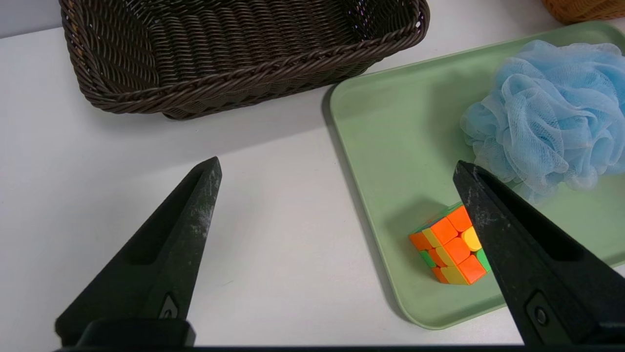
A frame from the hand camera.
Prompt: Estimate depth: point (x=424, y=286). No need to be exact. Tell me briefly.
Response: Close to 300 millimetres.

Prompt: Camera-to-puzzle cube at (x=448, y=244) range? No need to be exact. Answer in a sentence.
Response: It's roughly 258 millimetres from the lens.

Prompt: How far away from the viewer does point (x=232, y=332) sit? No need to be exact. Tell me briefly.
Response: Estimated at 285 millimetres.

Prompt: So how far away from us is the green tray at (x=390, y=127) in this picture? No need to be exact. Tell me briefly.
Response: Around 349 millimetres.

Prompt: Work out how far point (x=582, y=41) is from the camera's viewpoint. No need to be exact. Tell me briefly.
Response: Somewhere near 392 millimetres.

